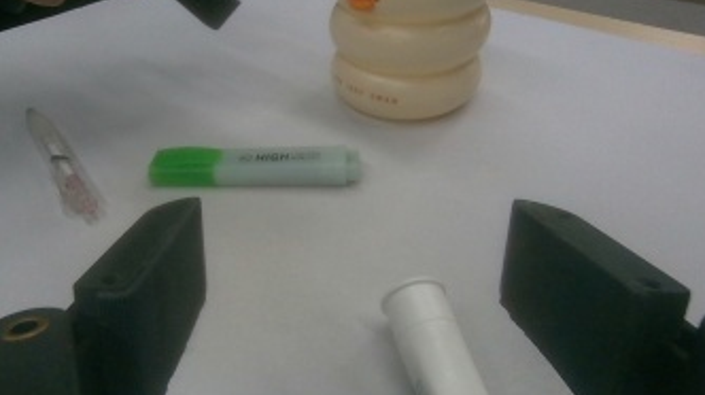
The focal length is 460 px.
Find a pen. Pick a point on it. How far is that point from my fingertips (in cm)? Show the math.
Where the fingertips would meet: pixel (347, 222), depth ≈ 11.2 cm
Pen: pixel (181, 166), depth ≈ 26.6 cm
Ahead = object depth − fingertip depth = 26.6 − 11.2 = 15.4 cm
Right of the fingertips ≈ -8.4 cm
Down from the fingertips ≈ -2.3 cm
Distance = √(ahead² + right² + down²) = √(15.4² + (-8.4)² + (-2.3)²) = 17.7 cm
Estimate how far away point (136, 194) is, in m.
0.267
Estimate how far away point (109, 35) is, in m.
0.448
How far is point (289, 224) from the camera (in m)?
0.243
